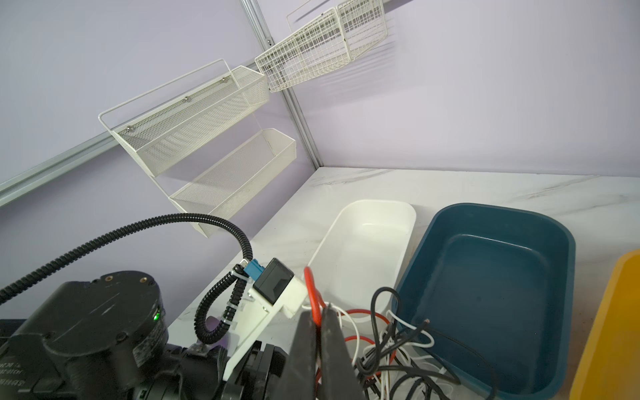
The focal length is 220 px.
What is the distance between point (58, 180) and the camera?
17.12 inches

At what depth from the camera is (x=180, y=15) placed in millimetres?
546

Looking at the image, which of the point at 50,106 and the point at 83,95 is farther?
the point at 83,95

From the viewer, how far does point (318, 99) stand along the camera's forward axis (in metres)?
0.73

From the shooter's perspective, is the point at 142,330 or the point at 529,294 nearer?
the point at 142,330

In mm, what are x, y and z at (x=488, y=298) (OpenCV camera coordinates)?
(247, 142, 322)

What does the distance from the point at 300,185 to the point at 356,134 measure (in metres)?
0.29

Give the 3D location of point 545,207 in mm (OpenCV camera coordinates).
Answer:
(401, 24, 391)

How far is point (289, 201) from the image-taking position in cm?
77.4

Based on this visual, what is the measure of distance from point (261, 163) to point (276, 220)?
0.17 metres

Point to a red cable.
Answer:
(310, 288)

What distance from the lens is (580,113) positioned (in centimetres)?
38.7

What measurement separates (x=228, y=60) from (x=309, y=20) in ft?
0.81

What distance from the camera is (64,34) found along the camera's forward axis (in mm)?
421

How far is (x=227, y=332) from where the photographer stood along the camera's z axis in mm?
203

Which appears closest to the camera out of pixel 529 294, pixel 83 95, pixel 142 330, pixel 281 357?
pixel 142 330

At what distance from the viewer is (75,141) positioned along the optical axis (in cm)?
44.5

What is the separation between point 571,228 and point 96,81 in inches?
35.20
